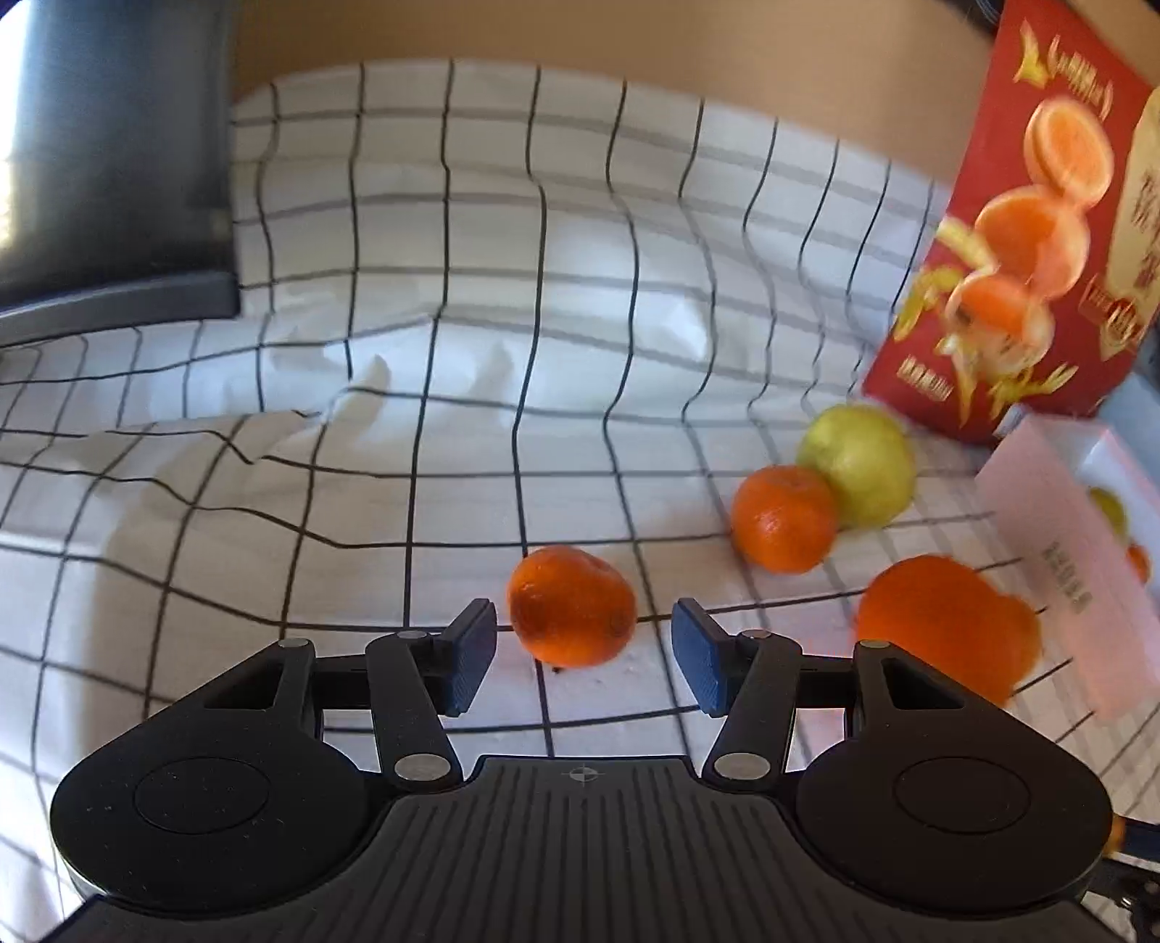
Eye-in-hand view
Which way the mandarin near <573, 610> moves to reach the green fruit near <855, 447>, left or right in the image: right.
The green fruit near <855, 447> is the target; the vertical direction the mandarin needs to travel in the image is up.
